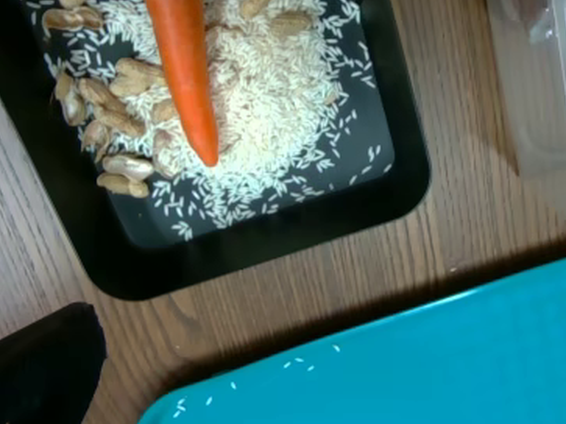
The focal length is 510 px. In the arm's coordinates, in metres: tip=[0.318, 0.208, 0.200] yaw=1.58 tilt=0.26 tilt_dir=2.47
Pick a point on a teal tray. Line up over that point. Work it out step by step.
Teal tray: at (462, 363)
Spot straight below the gripper: (285, 123)
Error right in the picture ≈ 0.121 m
Error up in the picture ≈ -0.175 m
Picture right, in the arm's axes = (cos(yaw), sin(yaw)) = (cos(1.58), sin(1.58)) = (-0.009, 1.000)
Picture up, in the arm's axes = (-sin(yaw), cos(yaw)) = (-1.000, -0.009)
Move = error right × picture right + error up × picture up = 0.121 × (-0.009, 1.000) + (-0.175) × (-1.000, -0.009) = (0.174, 0.123) m
New position = tip + move = (0.318, 0.208) + (0.174, 0.123) = (0.492, 0.331) m
Distance to move = √(0.174² + 0.123²) = 0.213 m
Lined up before moving (within 0.02 m)? 0.213 ≥ 0.02, so no
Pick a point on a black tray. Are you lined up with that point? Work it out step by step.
Black tray: at (141, 265)
Spot straight below the gripper: (285, 123)
Error right in the picture ≈ -0.084 m
Error up in the picture ≈ -0.081 m
Picture right, in the arm's axes = (cos(yaw), sin(yaw)) = (cos(1.58), sin(1.58)) = (-0.009, 1.000)
Picture up, in the arm's axes = (-sin(yaw), cos(yaw)) = (-1.000, -0.009)
Move = error right × picture right + error up × picture up = -0.084 × (-0.009, 1.000) + (-0.081) × (-1.000, -0.009) = (0.082, -0.083) m
New position = tip + move = (0.318, 0.208) + (0.082, -0.083) = (0.400, 0.125) m
Distance to move = √(0.082² + (-0.083)²) = 0.117 m
Lined up (within 0.02 m)? 0.117 ≥ 0.02, so no
